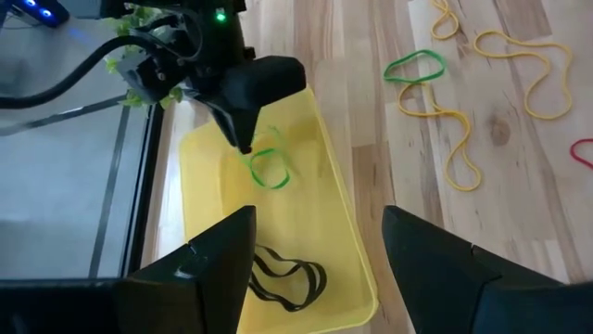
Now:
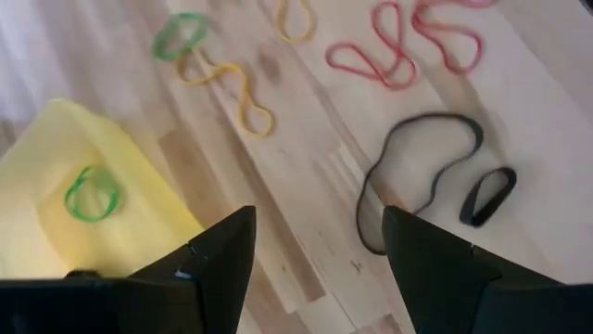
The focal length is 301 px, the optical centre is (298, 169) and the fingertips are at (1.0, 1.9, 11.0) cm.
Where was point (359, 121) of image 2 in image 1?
[586, 225]
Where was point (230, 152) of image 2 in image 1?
[420, 189]
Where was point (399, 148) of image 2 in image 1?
out of view
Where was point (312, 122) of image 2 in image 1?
[526, 202]
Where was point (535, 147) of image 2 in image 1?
out of view
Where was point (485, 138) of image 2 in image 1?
out of view
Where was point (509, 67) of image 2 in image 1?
out of view
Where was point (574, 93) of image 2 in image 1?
out of view
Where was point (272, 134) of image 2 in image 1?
[473, 192]
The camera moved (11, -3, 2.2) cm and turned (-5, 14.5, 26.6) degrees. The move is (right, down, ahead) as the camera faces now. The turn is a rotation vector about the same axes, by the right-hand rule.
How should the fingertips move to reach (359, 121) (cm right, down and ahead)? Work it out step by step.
Match in image 1: (586, 225)
Lens distortion: small
Corrected for the turn = (586, 225) rotated by (5, -14.5, -26.6) degrees = (460, 96)
Parallax in x = 460 - 359 = 101 px
Pixels from centre = 460 - 298 = 162 px
Depth = (focal length * move right - pixels from centre * move ahead) / parallax = (301 * 11 - 162 * 2.2) / 101 = (3311 - 356.4) / 101 = 2954.6 / 101 = 29.3 cm
Right of the camera = (x - centre x) * depth / focal length = (359 - 298) * 29.3 / 301 = 5.9 cm
Down from the camera = (y - centre y) * depth / focal length = (121 - 169) * 29.3 / 301 = -4.7 cm
Offset = (right, down, depth) - fingertips = (5.9, -4.7, 29.3) - (1.0, 1.9, 11.0) = (4.9, -6.6, 18.3) cm
Between the fingers? no
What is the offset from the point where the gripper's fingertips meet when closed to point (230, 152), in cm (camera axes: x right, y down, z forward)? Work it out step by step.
Match in image 1: (420, 189)
Lens distortion: small
Corrected for the turn = (420, 189) rotated by (5, -14.5, -26.6) degrees = (331, 126)
Parallax in x = 331 - 230 = 101 px
Pixels from centre = 331 - 298 = 33 px
Depth = (focal length * move right - pixels from centre * move ahead) / parallax = (301 * 11 - 33 * 2.2) / 101 = (3311 - 72.6) / 101 = 3238.4 / 101 = 32.1 cm
Right of the camera = (x - centre x) * depth / focal length = (230 - 298) * 32.1 / 301 = -7.3 cm
Down from the camera = (y - centre y) * depth / focal length = (152 - 169) * 32.1 / 301 = -1.8 cm
Offset = (right, down, depth) - fingertips = (-7.3, -1.8, 32.1) - (1.0, 1.9, 11.0) = (-8.3, -3.7, 21.1) cm
Between the fingers? no
